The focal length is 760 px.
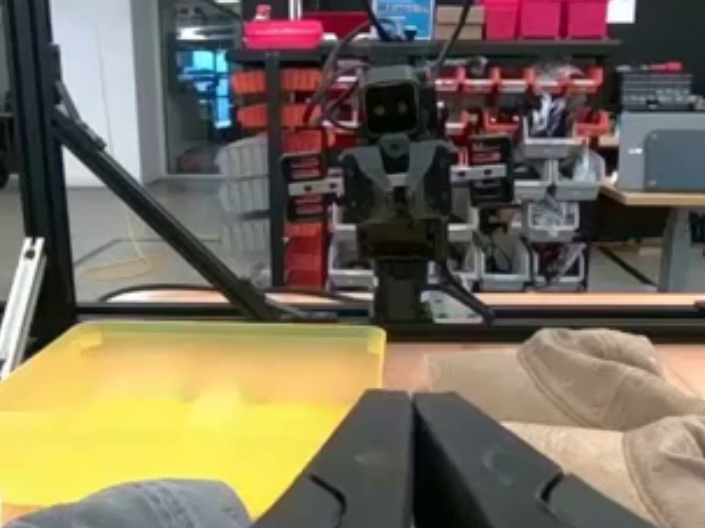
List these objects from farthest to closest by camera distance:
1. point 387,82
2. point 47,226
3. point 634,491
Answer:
point 47,226 > point 387,82 > point 634,491

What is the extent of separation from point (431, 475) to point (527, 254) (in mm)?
2102

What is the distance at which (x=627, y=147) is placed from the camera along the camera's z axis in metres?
2.044

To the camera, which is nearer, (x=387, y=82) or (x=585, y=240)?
(x=387, y=82)

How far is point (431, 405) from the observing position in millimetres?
91

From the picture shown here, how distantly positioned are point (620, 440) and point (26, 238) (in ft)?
1.886

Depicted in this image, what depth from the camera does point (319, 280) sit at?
8.119 feet

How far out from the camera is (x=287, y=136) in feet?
7.915

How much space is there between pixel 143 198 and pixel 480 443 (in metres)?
0.696

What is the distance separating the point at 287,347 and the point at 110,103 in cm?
406.9

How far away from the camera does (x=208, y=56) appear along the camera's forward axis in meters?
4.384

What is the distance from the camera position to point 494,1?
2.020 m

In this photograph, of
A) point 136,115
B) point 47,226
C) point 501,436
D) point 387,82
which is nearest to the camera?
point 501,436

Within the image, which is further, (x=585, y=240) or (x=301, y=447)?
(x=585, y=240)

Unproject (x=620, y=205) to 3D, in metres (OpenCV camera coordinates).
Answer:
(0.765, -0.166, 2.173)

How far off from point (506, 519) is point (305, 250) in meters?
2.406

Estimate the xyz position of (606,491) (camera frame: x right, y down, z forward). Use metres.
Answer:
(0.133, 0.120, 0.396)

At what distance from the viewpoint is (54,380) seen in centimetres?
55.4

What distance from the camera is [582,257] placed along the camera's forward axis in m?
2.136

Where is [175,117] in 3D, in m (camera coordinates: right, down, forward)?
(-1.057, -0.871, 4.456)

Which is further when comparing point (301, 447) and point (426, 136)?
point (426, 136)

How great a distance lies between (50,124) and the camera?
70.7 centimetres
